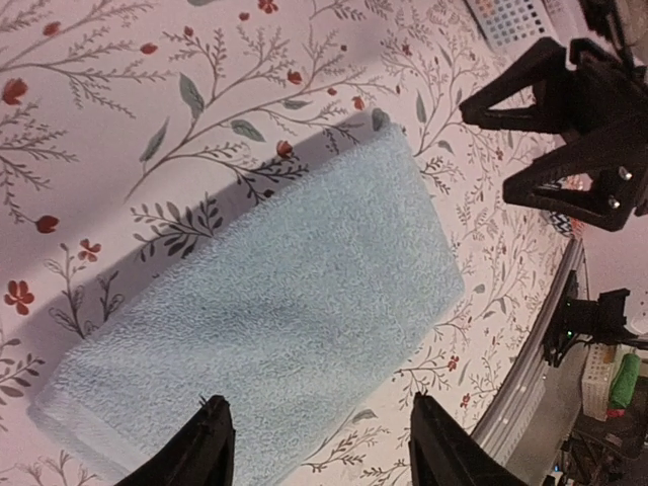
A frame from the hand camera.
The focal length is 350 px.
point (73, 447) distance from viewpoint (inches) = 4.4
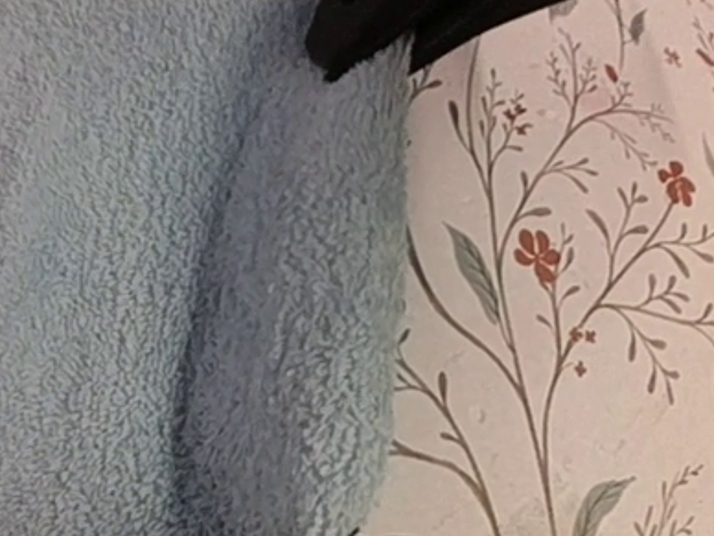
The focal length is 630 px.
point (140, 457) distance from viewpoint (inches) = 4.4
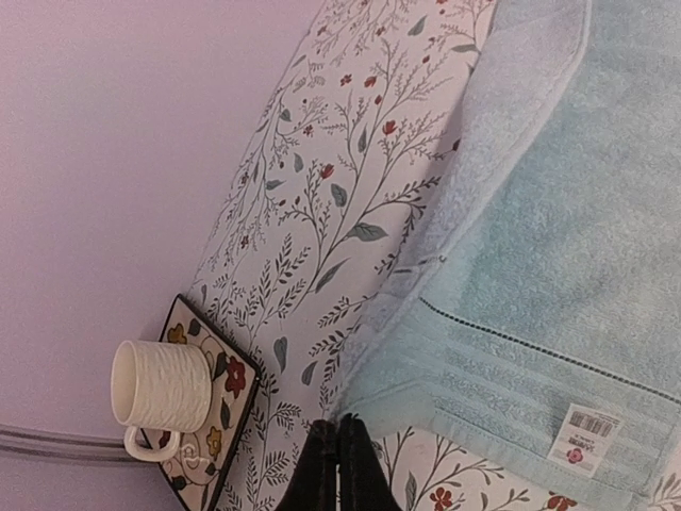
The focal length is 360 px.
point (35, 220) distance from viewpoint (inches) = 11.9
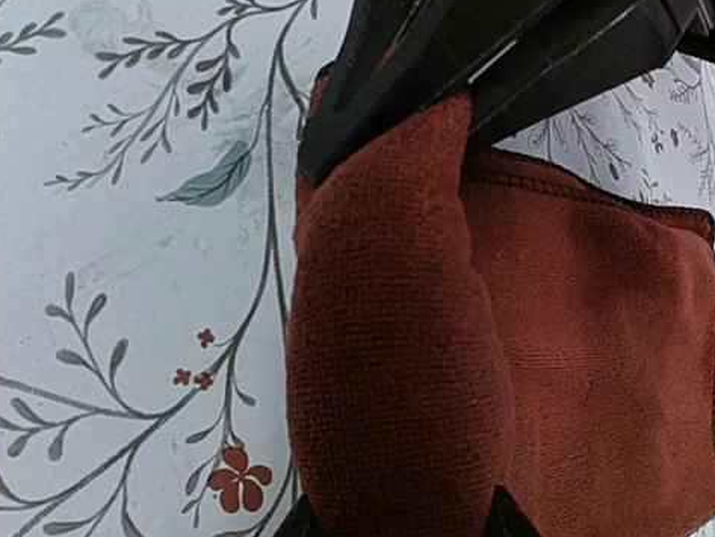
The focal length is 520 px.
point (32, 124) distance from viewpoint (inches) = 4.0
